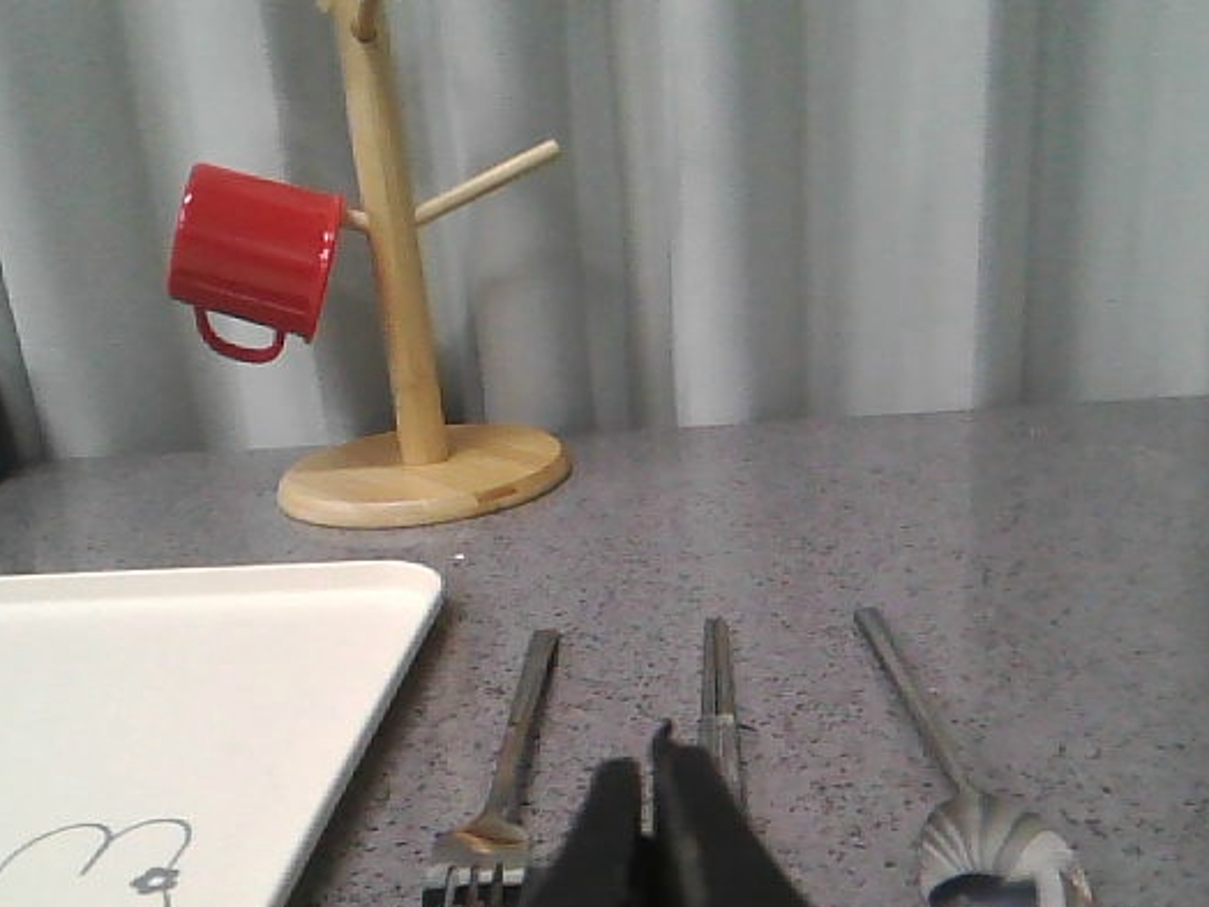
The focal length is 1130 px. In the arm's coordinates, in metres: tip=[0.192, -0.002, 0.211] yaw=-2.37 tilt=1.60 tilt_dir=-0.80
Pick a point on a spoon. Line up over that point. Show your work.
Spoon: pixel (1007, 887)
Going straight down, the gripper lands: below the picture
Offset right in the picture ≈ 0.071 m
Offset up in the picture ≈ 0.116 m
Picture right, in the arm's axes = (cos(yaw), sin(yaw)) = (cos(-2.37), sin(-2.37)) = (-0.717, -0.697)
Picture up, in the arm's axes = (-sin(yaw), cos(yaw)) = (0.697, -0.717)
Move = offset right × picture right + offset up × picture up = 0.071 × (-0.717, -0.697) + 0.116 × (0.697, -0.717) = (0.030, -0.133) m
Goal = tip + move = (0.192, -0.002) + (0.030, -0.133) = (0.222, -0.135) m
Length of the move = √(0.030² + (-0.133)²) = 0.136 m
Lined up already (within 0.02 m)? 0.136 ≥ 0.02, so no
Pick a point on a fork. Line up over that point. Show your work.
Fork: pixel (506, 765)
Going straight down, the gripper lands: below the picture
Offset right in the picture ≈ -0.049 m
Offset up in the picture ≈ 0.186 m
Picture right, in the arm's axes = (cos(yaw), sin(yaw)) = (cos(-2.37), sin(-2.37)) = (-0.717, -0.697)
Picture up, in the arm's axes = (-sin(yaw), cos(yaw)) = (0.697, -0.717)
Move = offset right × picture right + offset up × picture up = -0.049 × (-0.717, -0.697) + 0.186 × (0.697, -0.717) = (0.165, -0.099) m
Goal = tip + move = (0.192, -0.002) + (0.165, -0.099) = (0.357, -0.101) m
Length of the move = √(0.165² + (-0.099)²) = 0.192 m
Lined up already (within 0.02 m)? 0.192 ≥ 0.02, so no
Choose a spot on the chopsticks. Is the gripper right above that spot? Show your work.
Chopsticks: pixel (714, 684)
Going straight down, the gripper lands: below the picture
Offset right in the picture ≈ 0.012 m
Offset up in the picture ≈ 0.229 m
Picture right, in the arm's axes = (cos(yaw), sin(yaw)) = (cos(-2.37), sin(-2.37)) = (-0.717, -0.697)
Picture up, in the arm's axes = (-sin(yaw), cos(yaw)) = (0.697, -0.717)
Move = offset right × picture right + offset up × picture up = 0.012 × (-0.717, -0.697) + 0.229 × (0.697, -0.717) = (0.151, -0.173) m
Goal = tip + move = (0.192, -0.002) + (0.151, -0.173) = (0.343, -0.175) m
Length of the move = √(0.151² + (-0.173)²) = 0.230 m
Lined up (within 0.02 m)? 0.230 ≥ 0.02, so no
